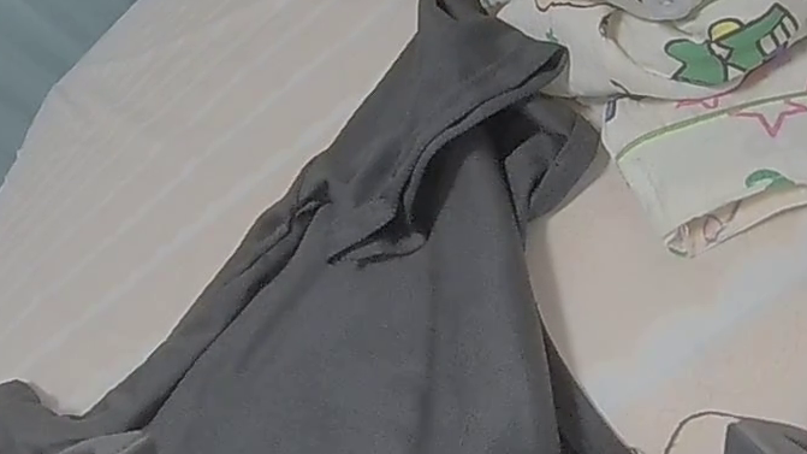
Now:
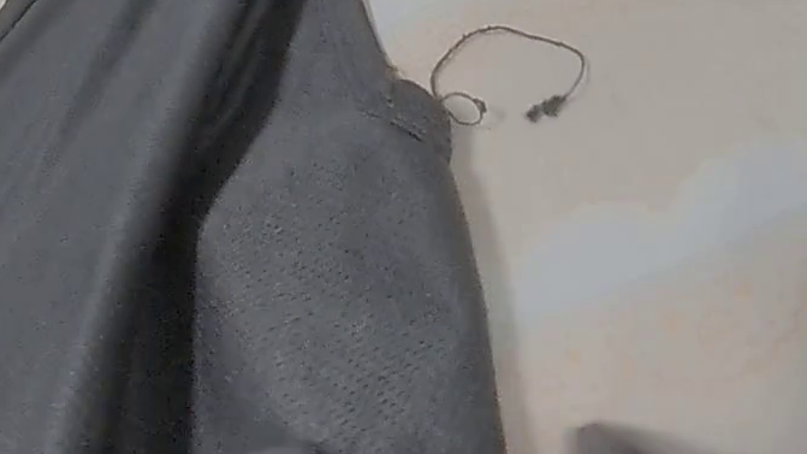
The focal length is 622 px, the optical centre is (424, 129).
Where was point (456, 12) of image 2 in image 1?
[666, 396]
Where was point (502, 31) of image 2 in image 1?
[712, 416]
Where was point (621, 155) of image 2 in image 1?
out of view
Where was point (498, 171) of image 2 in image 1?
out of view
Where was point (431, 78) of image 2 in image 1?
out of view
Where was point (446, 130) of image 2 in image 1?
out of view
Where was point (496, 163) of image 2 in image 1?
out of view
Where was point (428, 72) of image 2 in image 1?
out of view
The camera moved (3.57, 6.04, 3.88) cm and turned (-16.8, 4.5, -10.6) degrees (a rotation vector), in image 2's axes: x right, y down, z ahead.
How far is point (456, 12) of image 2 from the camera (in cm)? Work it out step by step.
Match in image 1: (666, 396)
Lens distortion: too large to triangulate
Estimated depth ≈ 13.9 cm
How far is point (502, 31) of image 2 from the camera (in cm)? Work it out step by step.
Match in image 1: (712, 416)
Lens distortion: too large to triangulate
Estimated depth ≈ 13.1 cm
